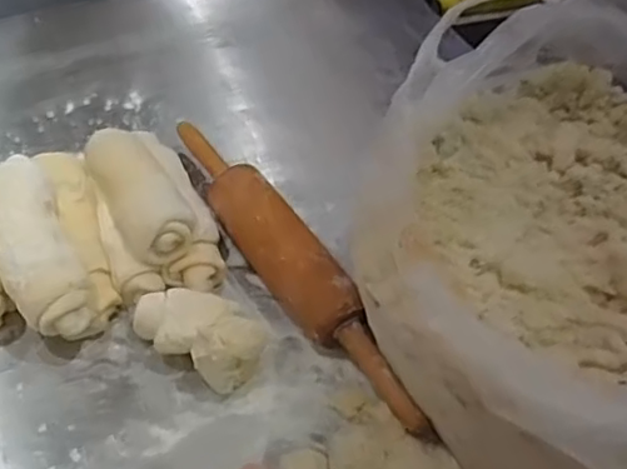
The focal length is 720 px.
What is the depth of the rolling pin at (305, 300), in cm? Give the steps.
Edges: (180, 123), (434, 438)
Actual span ~ 31.9 cm
Span in the image = sqrt((434 - 180)**2 + (438 - 123)**2) = 405 px
Distance from the camera = focal length * actual span / span in the image = 720 * 31.9 / 405 = 56.7 cm
